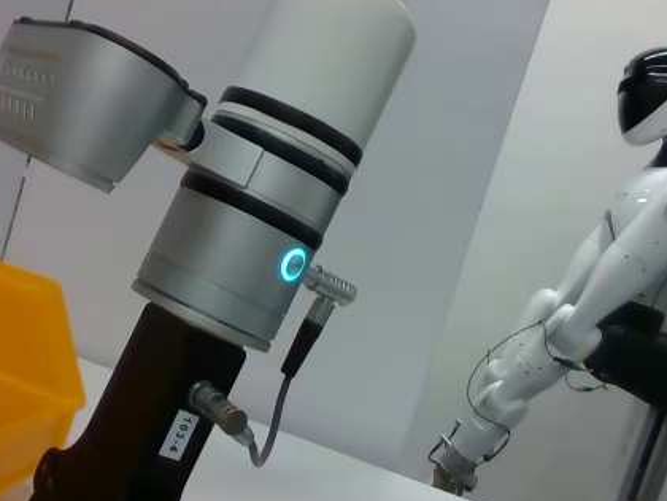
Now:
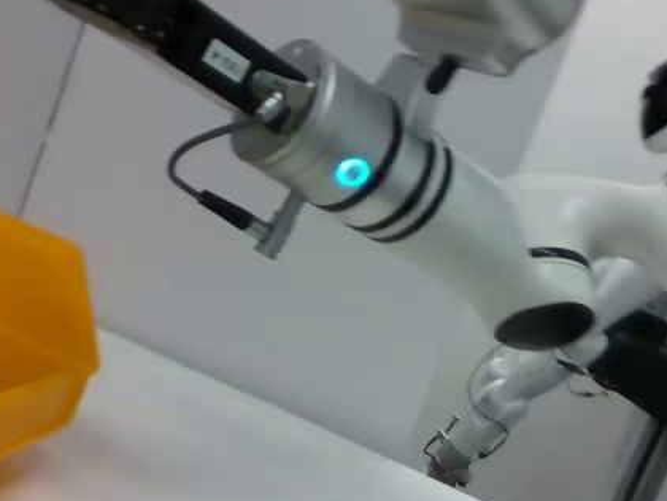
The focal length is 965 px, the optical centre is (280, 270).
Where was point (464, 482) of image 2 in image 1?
[470, 487]
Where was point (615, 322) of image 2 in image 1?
[607, 315]
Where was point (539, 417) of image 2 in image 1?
[540, 415]
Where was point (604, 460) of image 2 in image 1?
[609, 453]
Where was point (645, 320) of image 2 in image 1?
[637, 311]
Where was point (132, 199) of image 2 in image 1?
[113, 230]
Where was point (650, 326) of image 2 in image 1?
[643, 317]
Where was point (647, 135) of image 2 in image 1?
[626, 130]
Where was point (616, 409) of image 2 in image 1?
[618, 400]
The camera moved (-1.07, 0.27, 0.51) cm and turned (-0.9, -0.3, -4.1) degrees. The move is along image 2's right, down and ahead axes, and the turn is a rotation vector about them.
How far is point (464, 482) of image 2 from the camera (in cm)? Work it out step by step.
Match in image 1: (470, 487)
Lens distortion: small
With the camera's turn undone = (470, 487) rotated by (0.9, 0.3, 4.1) degrees = (459, 485)
Shift in x = 459 - 464 = -5 px, too small to triangulate
Estimated depth: about 207.8 cm
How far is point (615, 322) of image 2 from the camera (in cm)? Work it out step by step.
Match in image 1: (607, 315)
Lens distortion: small
With the camera's turn undone = (607, 315) rotated by (0.9, 0.3, 4.1) degrees = (609, 323)
Shift in x = 609 - 615 = -6 px, too small to triangulate
Estimated depth: about 199.8 cm
